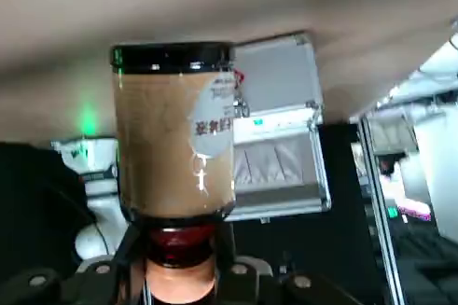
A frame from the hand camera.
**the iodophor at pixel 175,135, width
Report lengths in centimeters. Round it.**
4 centimeters

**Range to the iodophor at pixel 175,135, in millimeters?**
113 millimeters

